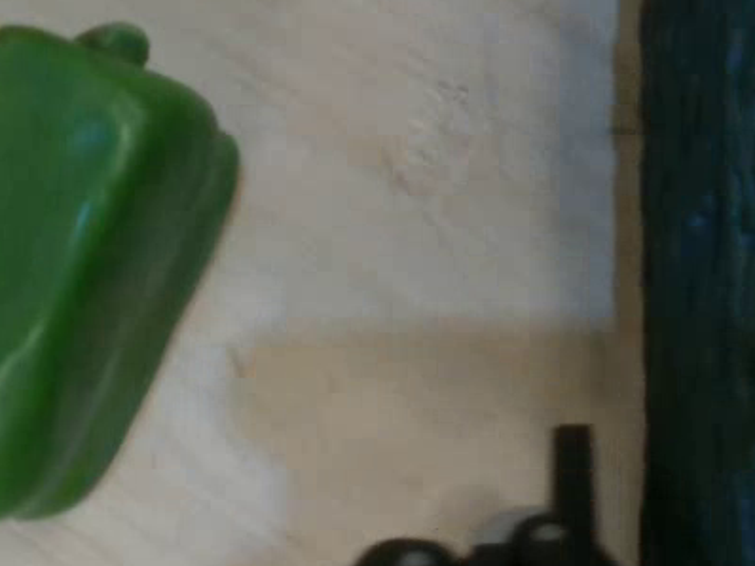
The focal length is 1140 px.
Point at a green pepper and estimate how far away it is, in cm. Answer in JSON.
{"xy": [38, 268], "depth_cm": 17.4}
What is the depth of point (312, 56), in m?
0.22
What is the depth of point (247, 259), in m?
0.22
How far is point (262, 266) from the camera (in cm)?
21.9
